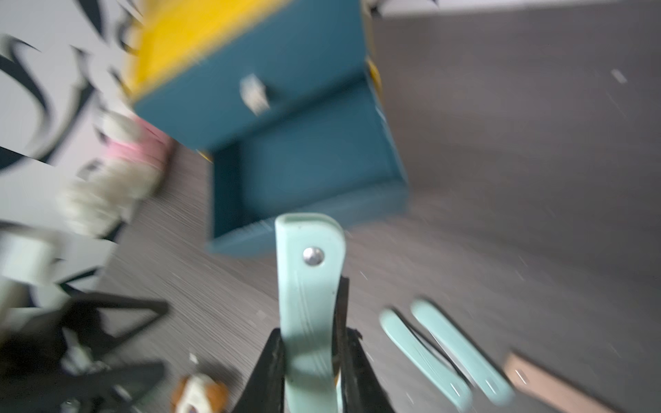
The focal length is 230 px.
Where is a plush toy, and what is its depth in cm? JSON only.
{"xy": [93, 202], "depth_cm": 35.3}
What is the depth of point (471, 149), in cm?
29.1
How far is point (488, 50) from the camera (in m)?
0.32
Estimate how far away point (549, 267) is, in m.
0.23
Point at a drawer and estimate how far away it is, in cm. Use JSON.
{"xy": [301, 48], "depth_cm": 15.9}
